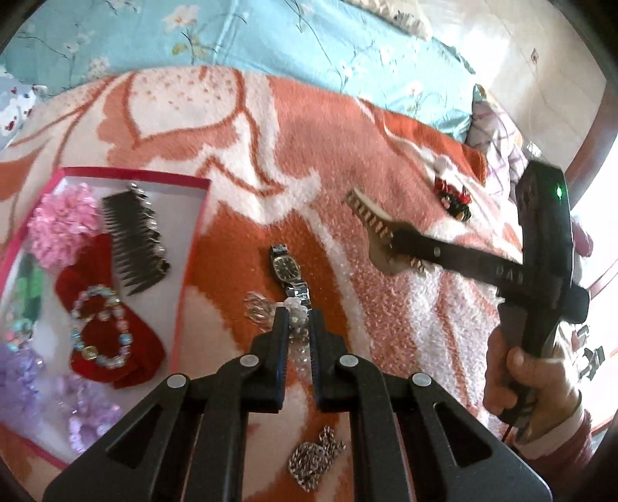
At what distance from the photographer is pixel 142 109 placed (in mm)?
263

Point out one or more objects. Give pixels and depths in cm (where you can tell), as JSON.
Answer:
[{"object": "red box", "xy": [190, 246]}, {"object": "silver chain", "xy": [313, 462]}, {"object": "pearl hair ornament", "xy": [294, 309], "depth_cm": 12.6}, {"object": "black comb", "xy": [133, 239], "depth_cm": 16.7}, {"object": "pink flower", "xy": [62, 228]}, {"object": "bead bracelet", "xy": [101, 328]}]

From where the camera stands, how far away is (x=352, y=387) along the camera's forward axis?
0.218 feet

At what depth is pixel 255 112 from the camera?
342mm

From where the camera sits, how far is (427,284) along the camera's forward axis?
0.25 m

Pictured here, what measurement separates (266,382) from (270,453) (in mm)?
123

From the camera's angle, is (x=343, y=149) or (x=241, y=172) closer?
(x=241, y=172)

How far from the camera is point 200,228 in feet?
0.72

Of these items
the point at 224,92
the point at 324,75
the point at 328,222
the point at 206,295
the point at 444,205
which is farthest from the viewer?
the point at 324,75

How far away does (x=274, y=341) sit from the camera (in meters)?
0.09

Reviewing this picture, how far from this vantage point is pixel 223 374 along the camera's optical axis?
0.07 m

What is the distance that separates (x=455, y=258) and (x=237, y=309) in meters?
0.17

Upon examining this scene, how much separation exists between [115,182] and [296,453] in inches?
12.34

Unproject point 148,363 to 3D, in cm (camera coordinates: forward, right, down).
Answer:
(12.1, -9.6, 7.1)

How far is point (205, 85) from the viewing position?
301 mm

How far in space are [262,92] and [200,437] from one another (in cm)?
43.5

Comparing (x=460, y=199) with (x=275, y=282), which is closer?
(x=275, y=282)

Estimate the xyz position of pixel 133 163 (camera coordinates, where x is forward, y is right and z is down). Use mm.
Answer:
(230, -203, -113)
